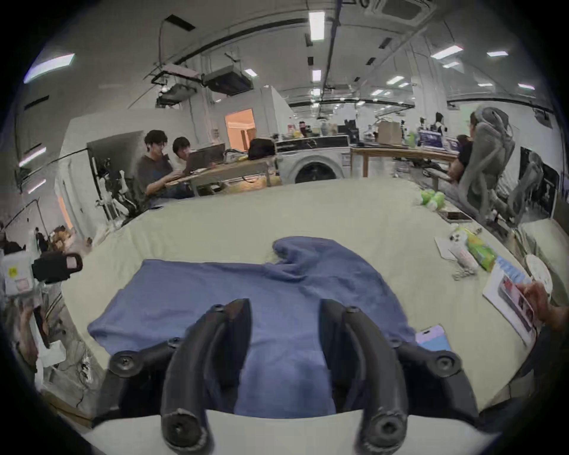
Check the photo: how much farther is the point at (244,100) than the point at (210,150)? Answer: 134.6 in.
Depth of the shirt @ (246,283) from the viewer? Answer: 12.6 in.
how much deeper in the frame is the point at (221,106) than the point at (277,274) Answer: 180.6 in.
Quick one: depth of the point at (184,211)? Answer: 34.0 in.
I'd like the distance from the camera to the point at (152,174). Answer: 50.0 in.
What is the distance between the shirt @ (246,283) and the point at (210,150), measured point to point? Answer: 59.2 in.
